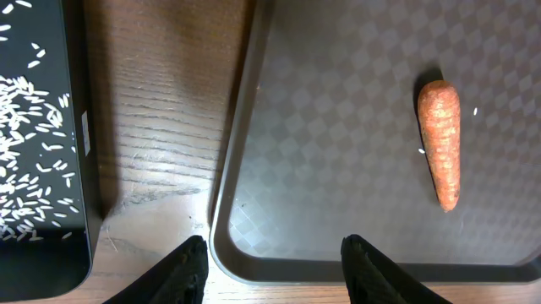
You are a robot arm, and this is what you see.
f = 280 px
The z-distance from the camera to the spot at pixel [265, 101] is 18.5 cm.
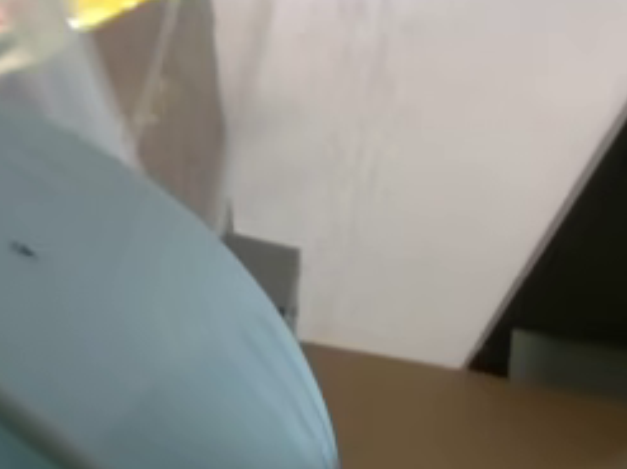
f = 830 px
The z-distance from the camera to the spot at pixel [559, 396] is 129.7 cm.
